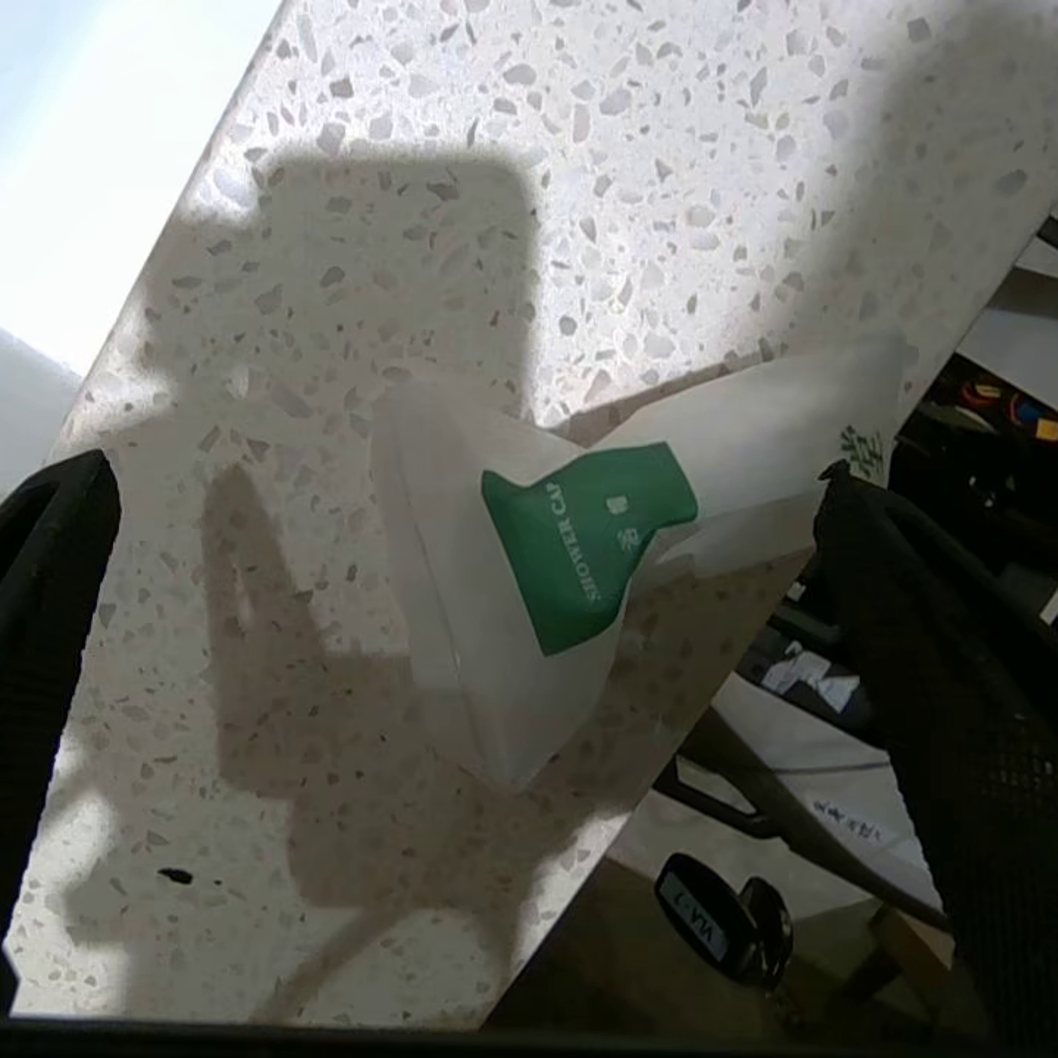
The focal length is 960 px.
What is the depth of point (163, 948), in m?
0.190
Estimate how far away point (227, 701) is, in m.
0.178
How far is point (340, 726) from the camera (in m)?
0.180
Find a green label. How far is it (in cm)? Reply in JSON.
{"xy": [575, 519], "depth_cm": 12.8}
